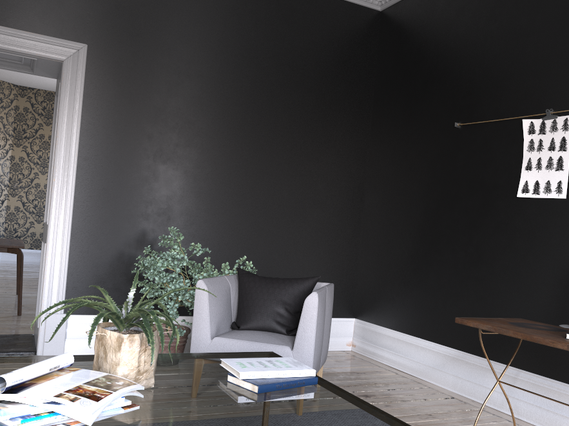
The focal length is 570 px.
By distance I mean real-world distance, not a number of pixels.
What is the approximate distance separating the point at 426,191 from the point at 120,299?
2.80 m

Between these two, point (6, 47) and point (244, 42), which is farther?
point (244, 42)

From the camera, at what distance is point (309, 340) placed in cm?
339

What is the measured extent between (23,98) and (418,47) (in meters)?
10.3

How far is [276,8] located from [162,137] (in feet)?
5.52

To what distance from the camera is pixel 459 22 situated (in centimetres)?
485

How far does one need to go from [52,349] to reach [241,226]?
1893 millimetres

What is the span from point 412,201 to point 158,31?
268cm

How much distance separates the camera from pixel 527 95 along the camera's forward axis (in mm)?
4100

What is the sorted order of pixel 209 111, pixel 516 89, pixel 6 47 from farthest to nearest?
pixel 209 111 > pixel 6 47 > pixel 516 89

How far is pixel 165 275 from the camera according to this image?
4.11 m

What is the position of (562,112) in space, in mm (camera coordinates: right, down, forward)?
(1869, -674, 3815)

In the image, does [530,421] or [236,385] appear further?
[530,421]

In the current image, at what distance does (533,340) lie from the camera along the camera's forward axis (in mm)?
2869

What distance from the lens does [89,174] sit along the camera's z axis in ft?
15.6

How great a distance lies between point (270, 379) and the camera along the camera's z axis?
6.71 feet

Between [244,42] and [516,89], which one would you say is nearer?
[516,89]

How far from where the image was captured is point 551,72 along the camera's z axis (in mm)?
3930

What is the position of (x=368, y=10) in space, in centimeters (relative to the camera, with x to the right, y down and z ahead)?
(87, -208, 591)

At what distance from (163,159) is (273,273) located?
147 centimetres

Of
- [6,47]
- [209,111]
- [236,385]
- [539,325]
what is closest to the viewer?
[236,385]

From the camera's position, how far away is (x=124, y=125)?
16.0ft

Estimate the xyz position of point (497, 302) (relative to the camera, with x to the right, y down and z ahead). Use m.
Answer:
(1.57, 0.66, 4.15)
